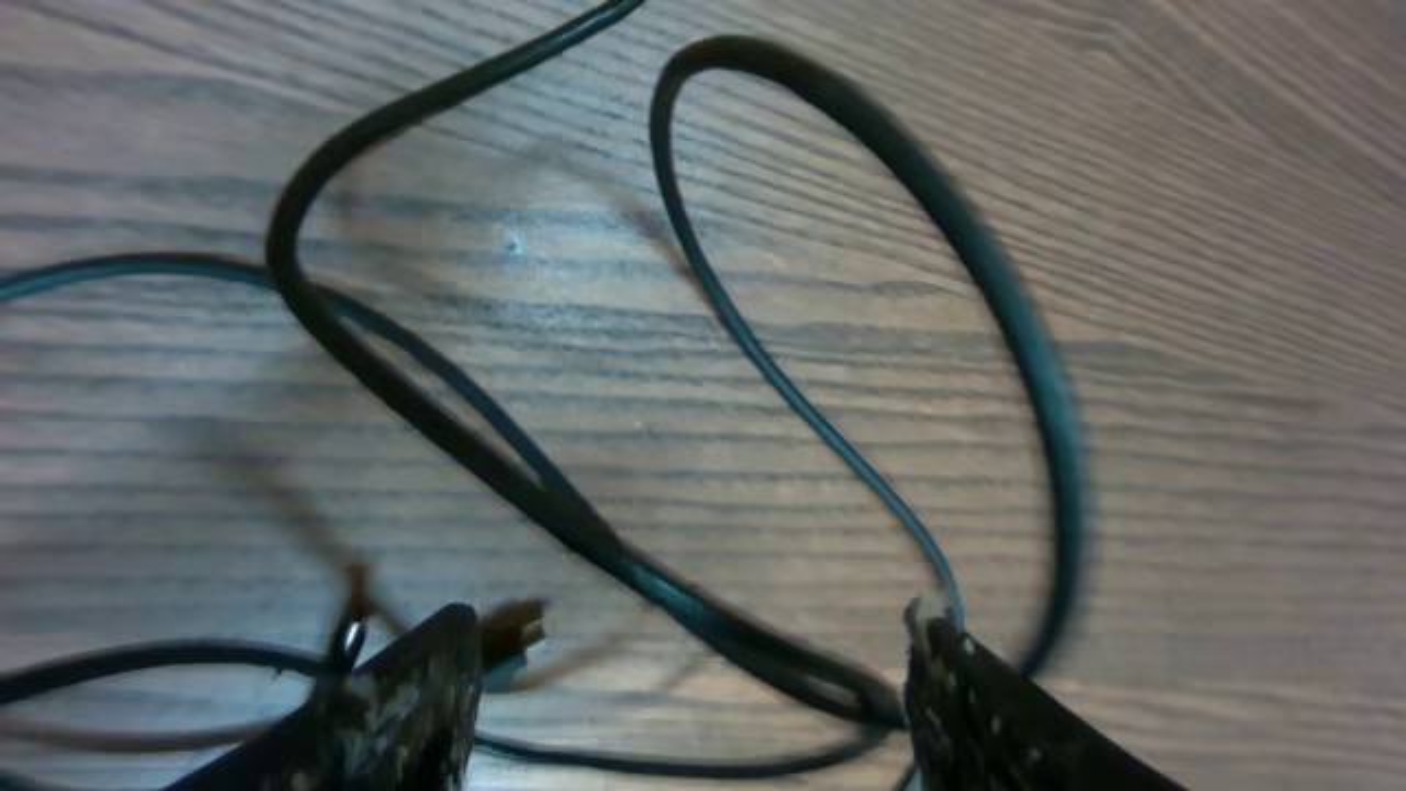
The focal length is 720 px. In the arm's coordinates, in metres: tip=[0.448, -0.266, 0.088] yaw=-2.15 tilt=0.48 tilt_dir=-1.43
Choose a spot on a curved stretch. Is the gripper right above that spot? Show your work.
Curved stretch: at (831, 684)
Going straight down, the gripper lands at: (568, 479)
Error right in the image ≈ 0.079 m
Error up in the image ≈ -0.071 m
Image right, in the arm's axes = (cos(yaw), sin(yaw)) = (cos(-2.15), sin(-2.15)) = (-0.547, -0.837)
Image up, in the arm's axes = (-sin(yaw), cos(yaw)) = (0.837, -0.547)
Move = error right × image right + error up × image up = 0.079 × (-0.547, -0.837) + (-0.071) × (0.837, -0.547) = (-0.103, -0.027) m
Target = tip + move = (0.448, -0.266) + (-0.103, -0.027) = (0.345, -0.293) m
Length of the move = √((-0.103)² + (-0.027)²) = 0.106 m
Lined up (within 0.02 m)? 0.106 ≥ 0.02, so no
